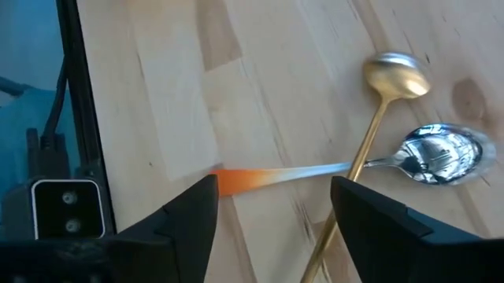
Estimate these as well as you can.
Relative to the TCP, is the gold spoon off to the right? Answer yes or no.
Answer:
yes
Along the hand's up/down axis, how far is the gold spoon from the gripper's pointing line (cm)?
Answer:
4.1 cm up
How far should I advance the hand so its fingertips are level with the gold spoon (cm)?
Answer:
6.2 cm
